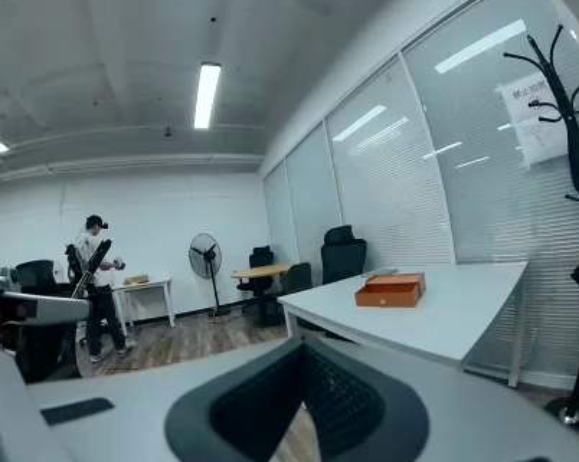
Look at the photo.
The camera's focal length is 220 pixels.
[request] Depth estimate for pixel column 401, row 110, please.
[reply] 1.433 metres
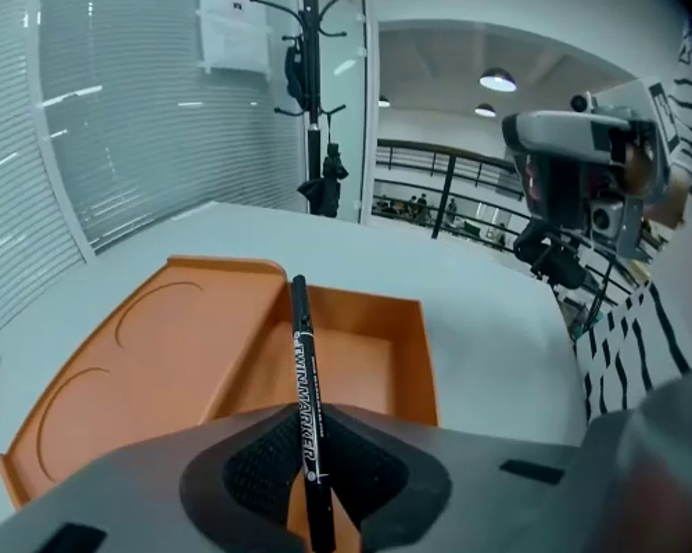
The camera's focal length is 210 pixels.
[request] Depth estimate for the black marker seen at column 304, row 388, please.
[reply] 0.096 metres
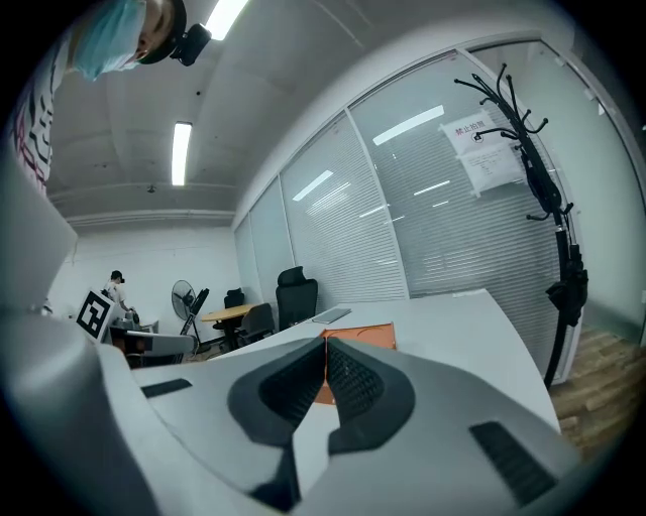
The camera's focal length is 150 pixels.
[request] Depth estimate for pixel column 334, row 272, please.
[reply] 1.323 metres
